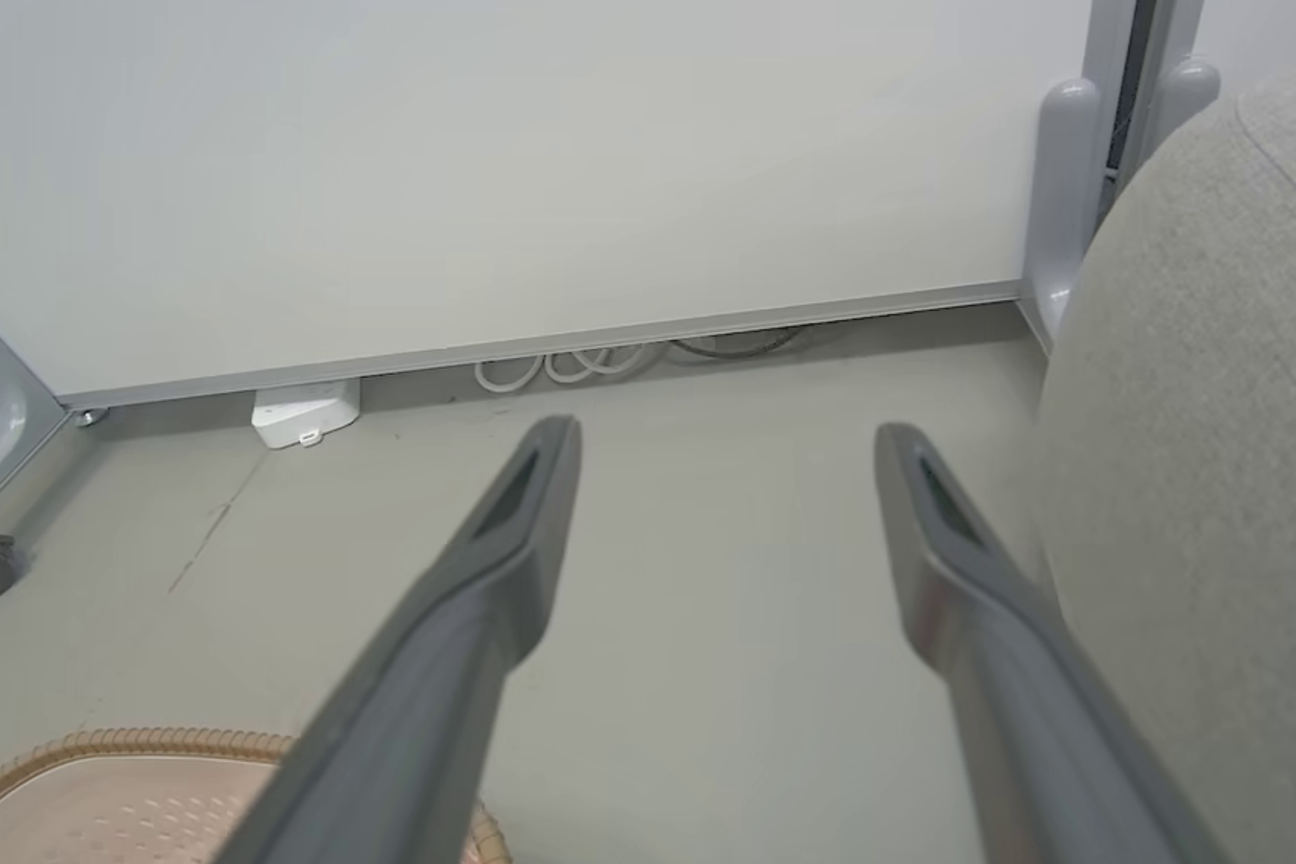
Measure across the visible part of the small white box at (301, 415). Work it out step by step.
True size ≈ 9.8 cm
Edge pixels: (252, 421), (359, 408)
Apparent size = sqrt((359 - 252)^2 + (421 - 408)^2) = 108 px
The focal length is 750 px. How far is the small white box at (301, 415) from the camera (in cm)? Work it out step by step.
Distance from the camera = focal length * true size / apparent size = 750 * 9.8 / 108 = 68.1 cm
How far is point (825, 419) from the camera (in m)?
0.65
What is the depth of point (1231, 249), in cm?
22.8
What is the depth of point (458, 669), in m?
0.07
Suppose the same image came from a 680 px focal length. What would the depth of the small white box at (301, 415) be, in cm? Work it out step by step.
Distance from the camera = focal length * true size / apparent size = 680 * 9.8 / 108 = 61.7 cm
